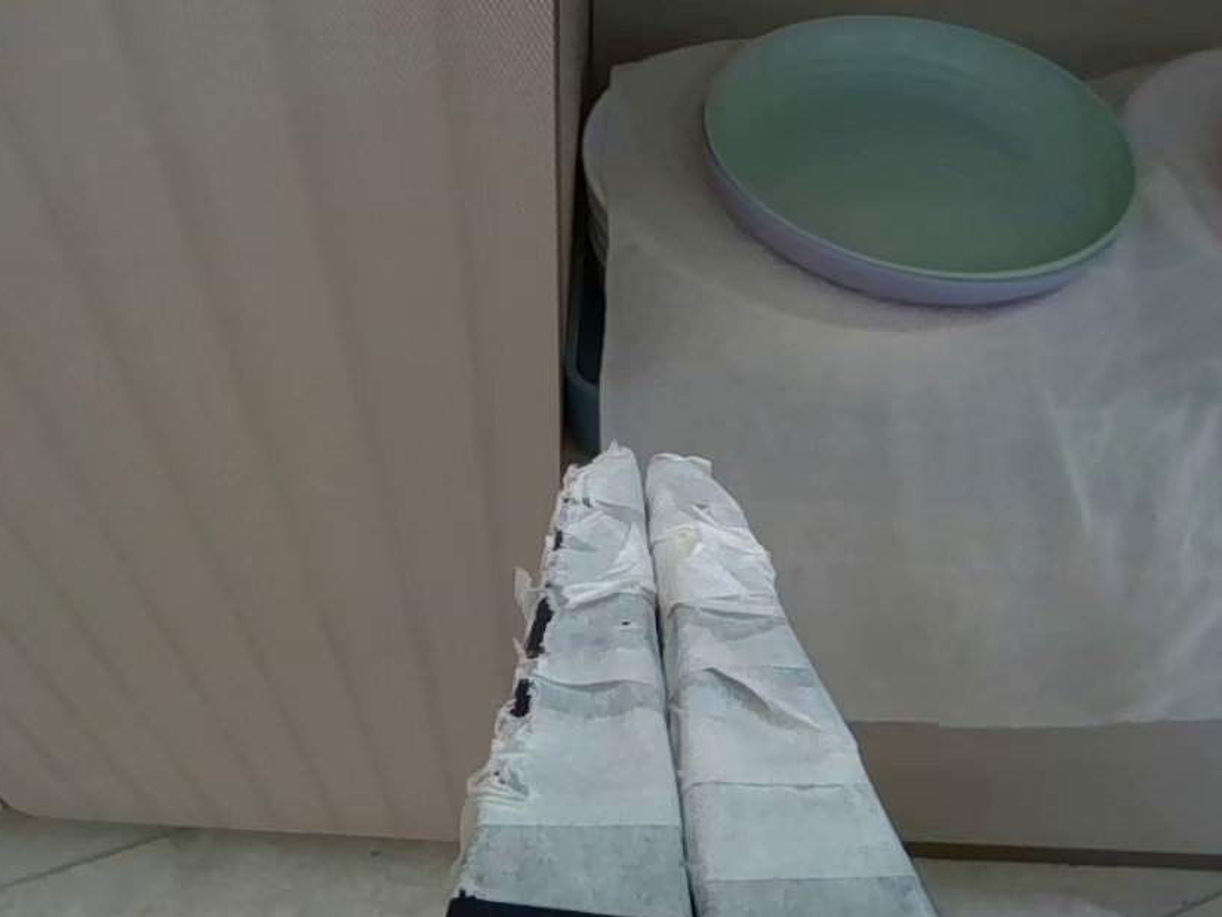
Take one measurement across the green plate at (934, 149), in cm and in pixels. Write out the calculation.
Actual size ~ 19.3 cm
Edge pixels: (705, 109), (1133, 184)
Size in the image = sqrt((1133 - 705)**2 + (184 - 109)**2) = 435 px
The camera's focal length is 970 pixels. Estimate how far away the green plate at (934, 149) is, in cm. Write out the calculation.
Distance from the camera = focal length * actual size / size in the image = 970 * 19.3 / 435 = 43.0 cm
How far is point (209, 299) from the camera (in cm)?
31.7
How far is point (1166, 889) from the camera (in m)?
0.72
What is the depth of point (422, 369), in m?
0.34
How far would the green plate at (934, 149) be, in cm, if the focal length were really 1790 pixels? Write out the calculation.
Distance from the camera = focal length * actual size / size in the image = 1790 * 19.3 / 435 = 79.4 cm
